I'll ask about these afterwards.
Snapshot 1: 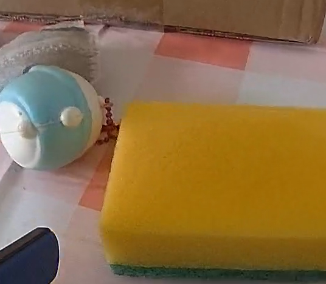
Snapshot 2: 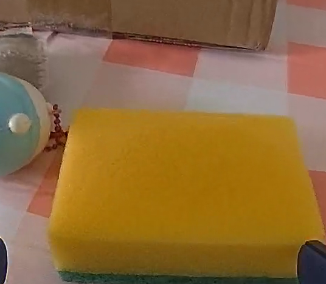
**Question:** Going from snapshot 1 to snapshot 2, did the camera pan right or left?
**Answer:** right

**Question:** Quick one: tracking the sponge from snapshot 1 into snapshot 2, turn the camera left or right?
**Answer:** left

